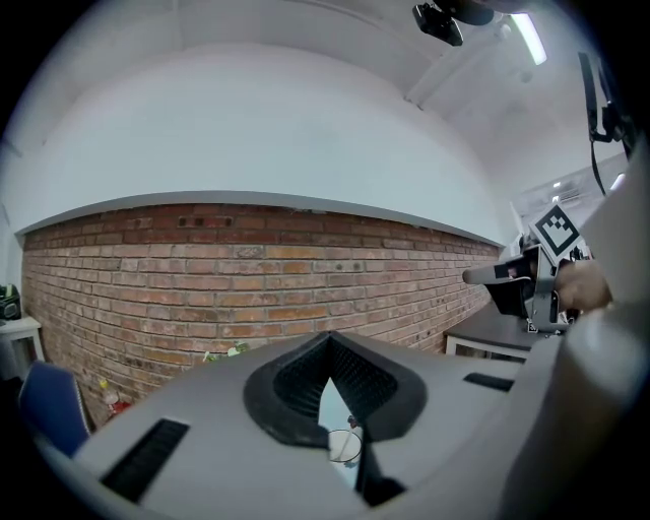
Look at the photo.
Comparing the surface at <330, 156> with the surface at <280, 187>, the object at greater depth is the surface at <330, 156>.
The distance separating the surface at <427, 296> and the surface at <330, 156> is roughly 881 mm.
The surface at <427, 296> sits 791 mm from the camera.
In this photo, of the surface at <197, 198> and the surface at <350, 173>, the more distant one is the surface at <350, 173>.
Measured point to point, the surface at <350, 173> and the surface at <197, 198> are 565 mm apart.
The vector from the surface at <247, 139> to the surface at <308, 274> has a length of 555 mm.
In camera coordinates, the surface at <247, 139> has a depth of 431 mm.
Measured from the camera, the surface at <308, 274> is 590 mm away.
